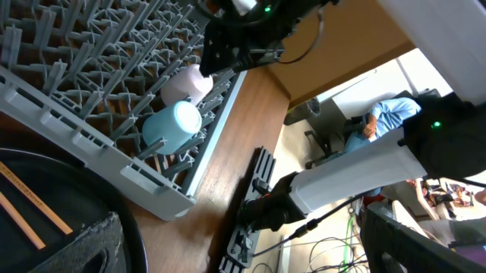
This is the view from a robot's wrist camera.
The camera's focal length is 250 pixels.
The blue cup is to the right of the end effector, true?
no

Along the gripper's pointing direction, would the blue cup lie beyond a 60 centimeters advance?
no

